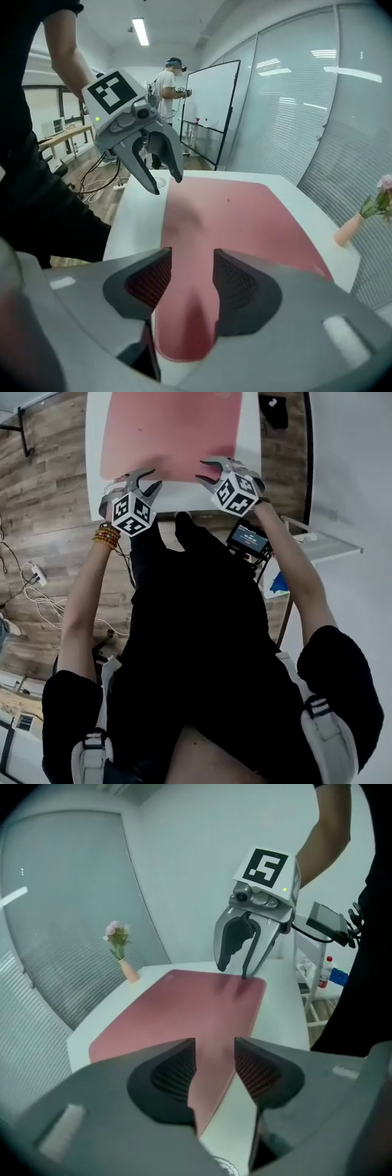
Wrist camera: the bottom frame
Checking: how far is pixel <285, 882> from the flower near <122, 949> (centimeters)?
65.8 centimeters

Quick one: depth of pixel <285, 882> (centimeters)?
8.6 centimeters

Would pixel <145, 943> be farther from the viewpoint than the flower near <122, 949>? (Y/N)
Y

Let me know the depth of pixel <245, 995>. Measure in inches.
10.7 inches

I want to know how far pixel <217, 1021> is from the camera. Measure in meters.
0.243 meters

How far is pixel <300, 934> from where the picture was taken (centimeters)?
56.2 centimeters

